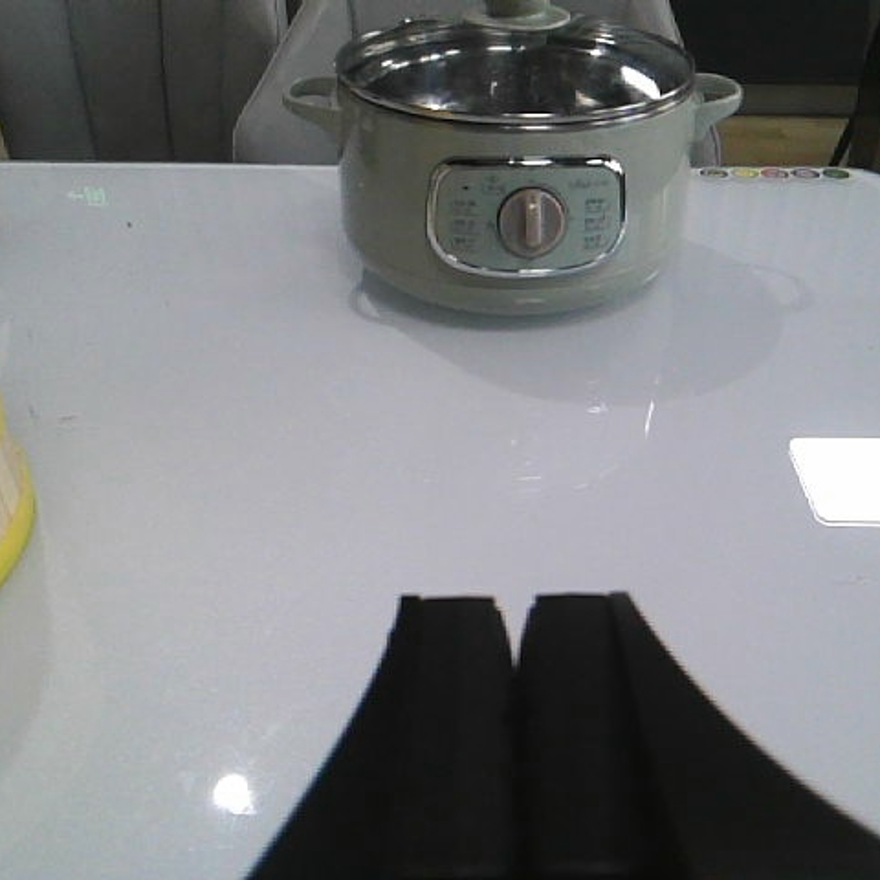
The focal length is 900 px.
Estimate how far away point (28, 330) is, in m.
0.59
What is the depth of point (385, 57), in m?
0.60
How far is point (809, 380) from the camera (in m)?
0.56
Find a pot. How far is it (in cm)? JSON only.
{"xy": [517, 147], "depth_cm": 51.8}
